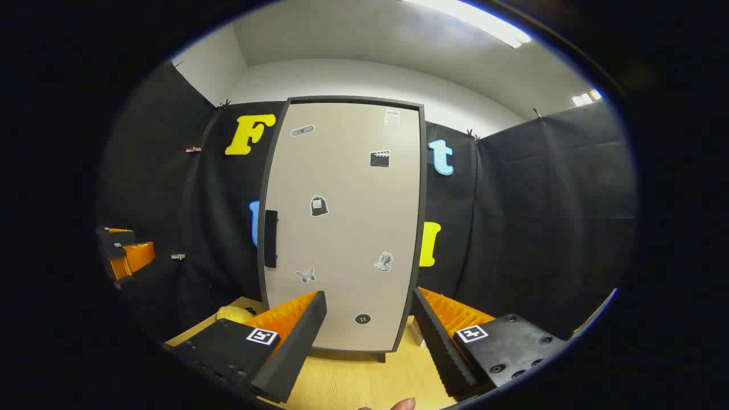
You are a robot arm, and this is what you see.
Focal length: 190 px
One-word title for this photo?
Cabinet
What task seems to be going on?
Possibly opening a cabinet door
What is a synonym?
A synonym is a word that means the same or nearly the same as another word.
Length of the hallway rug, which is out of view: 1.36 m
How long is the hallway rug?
1.36 m
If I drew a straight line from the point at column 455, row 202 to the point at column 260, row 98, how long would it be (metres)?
About 1.551 metres
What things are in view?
A cabinet with stickers on its door, colorful letters, black curtains, a ceiling light, a wooden surface and black-and-orange gripper jaws.
